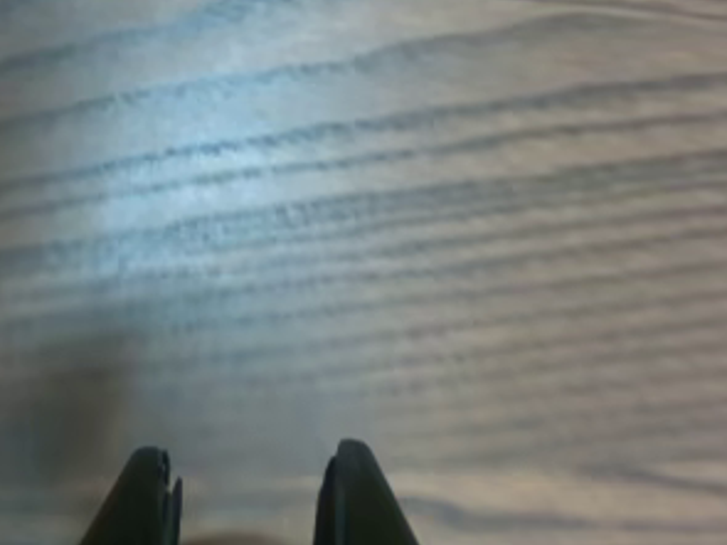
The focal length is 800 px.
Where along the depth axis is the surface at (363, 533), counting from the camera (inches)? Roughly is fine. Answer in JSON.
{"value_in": 3}
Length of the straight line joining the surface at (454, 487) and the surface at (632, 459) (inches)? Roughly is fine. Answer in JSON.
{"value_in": 2}
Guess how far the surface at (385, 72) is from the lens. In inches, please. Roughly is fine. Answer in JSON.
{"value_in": 8}
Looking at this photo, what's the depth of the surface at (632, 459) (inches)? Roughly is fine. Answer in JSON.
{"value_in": 9}
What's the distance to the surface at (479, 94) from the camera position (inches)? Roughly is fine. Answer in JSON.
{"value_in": 8}
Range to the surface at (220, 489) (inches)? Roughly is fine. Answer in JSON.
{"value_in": 8}
